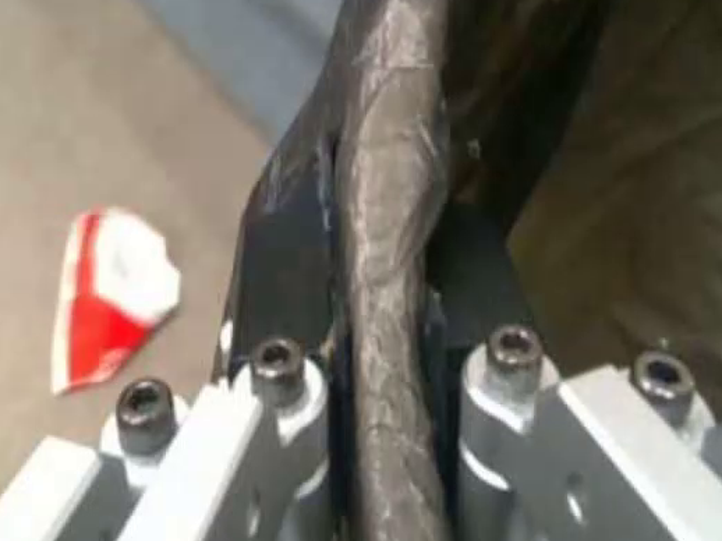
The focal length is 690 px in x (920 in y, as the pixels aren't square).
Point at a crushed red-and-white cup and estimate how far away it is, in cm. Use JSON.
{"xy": [120, 276], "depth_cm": 63.1}
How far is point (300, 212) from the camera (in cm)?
13.0
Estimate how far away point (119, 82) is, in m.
0.860
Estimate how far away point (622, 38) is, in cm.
18.8
